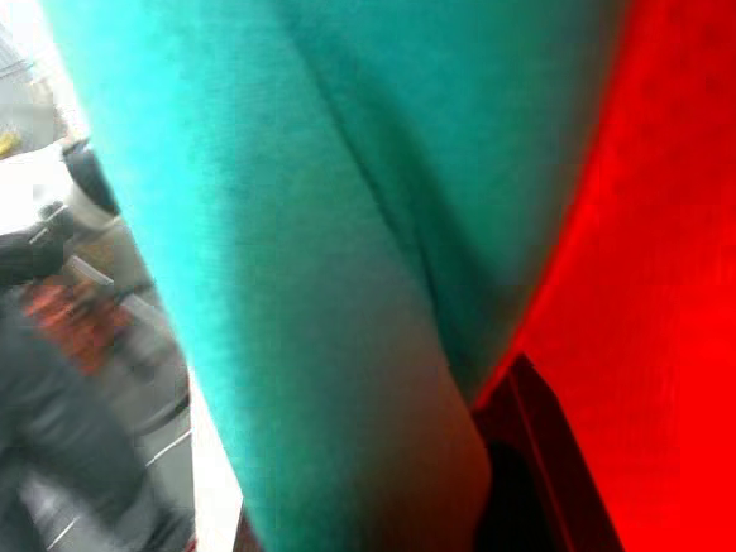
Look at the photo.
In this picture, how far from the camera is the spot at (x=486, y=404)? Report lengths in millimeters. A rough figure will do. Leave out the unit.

72

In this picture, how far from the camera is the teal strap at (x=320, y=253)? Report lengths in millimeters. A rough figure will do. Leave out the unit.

61

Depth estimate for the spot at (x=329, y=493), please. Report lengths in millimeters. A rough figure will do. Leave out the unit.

62

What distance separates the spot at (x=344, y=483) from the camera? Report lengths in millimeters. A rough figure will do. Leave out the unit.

62

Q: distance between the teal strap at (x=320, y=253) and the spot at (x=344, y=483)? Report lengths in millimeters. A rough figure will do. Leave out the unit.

29

